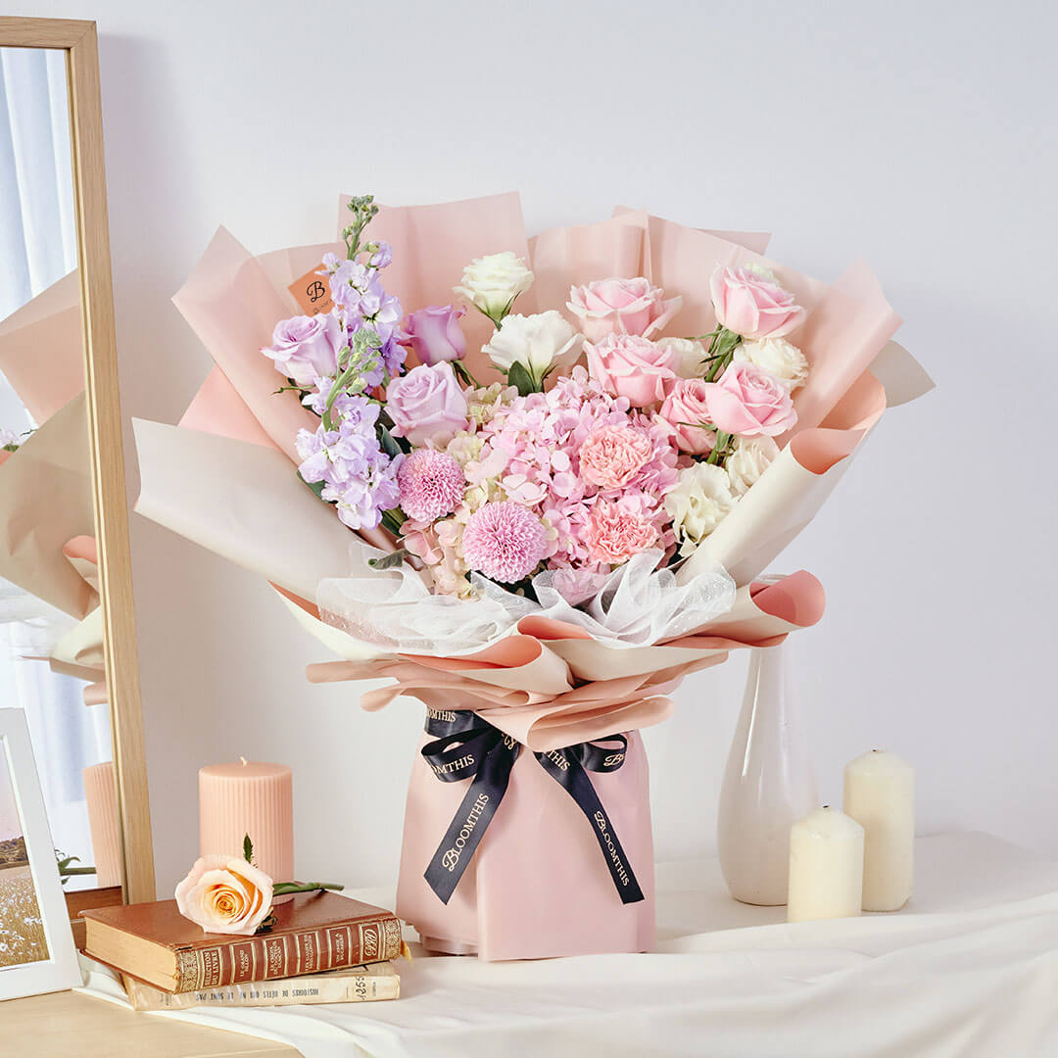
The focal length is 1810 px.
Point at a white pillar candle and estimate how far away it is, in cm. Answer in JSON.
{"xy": [883, 825], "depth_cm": 129.3}
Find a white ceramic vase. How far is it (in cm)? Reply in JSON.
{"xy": [764, 785], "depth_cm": 130.7}
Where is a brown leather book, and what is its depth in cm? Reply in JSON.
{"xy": [230, 955], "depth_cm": 109.1}
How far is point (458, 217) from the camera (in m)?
1.260
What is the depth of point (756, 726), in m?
1.317
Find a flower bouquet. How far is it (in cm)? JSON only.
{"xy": [523, 507], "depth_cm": 112.7}
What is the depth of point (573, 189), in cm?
139.2
